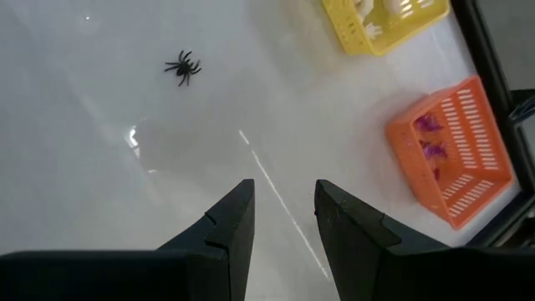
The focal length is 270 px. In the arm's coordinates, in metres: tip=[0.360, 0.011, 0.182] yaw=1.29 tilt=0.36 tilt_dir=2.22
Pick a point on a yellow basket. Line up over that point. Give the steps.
Yellow basket: at (402, 25)
Going straight down, the gripper lands at: (237, 155)
Gap right in the picture ≈ 0.192 m
Gap up in the picture ≈ 0.151 m
Picture right, in the arm's axes = (cos(yaw), sin(yaw)) = (cos(1.29), sin(1.29)) = (0.277, 0.961)
Picture up, in the arm's axes = (-sin(yaw), cos(yaw)) = (-0.961, 0.277)
Move = gap right × picture right + gap up × picture up = 0.192 × (0.277, 0.961) + 0.151 × (-0.961, 0.277) = (-0.092, 0.226) m
Target = tip + move = (0.360, 0.011) + (-0.092, 0.226) = (0.268, 0.237) m
Length of the move = √((-0.092)² + 0.226²) = 0.244 m
Already lined up (within 0.02 m)? 0.244 ≥ 0.02, so no
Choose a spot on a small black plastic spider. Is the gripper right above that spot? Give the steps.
Small black plastic spider: at (186, 70)
Going straight down, the gripper lands at: (237, 155)
Gap right in the picture ≈ -0.052 m
Gap up in the picture ≈ 0.086 m
Picture right, in the arm's axes = (cos(yaw), sin(yaw)) = (cos(1.29), sin(1.29)) = (0.277, 0.961)
Picture up, in the arm's axes = (-sin(yaw), cos(yaw)) = (-0.961, 0.277)
Move = gap right × picture right + gap up × picture up = -0.052 × (0.277, 0.961) + 0.086 × (-0.961, 0.277) = (-0.097, -0.026) m
Target = tip + move = (0.360, 0.011) + (-0.097, -0.026) = (0.263, -0.015) m
Length of the move = √((-0.097)² + (-0.026)²) = 0.100 m
Lined up (within 0.02 m)? 0.100 ≥ 0.02, so no
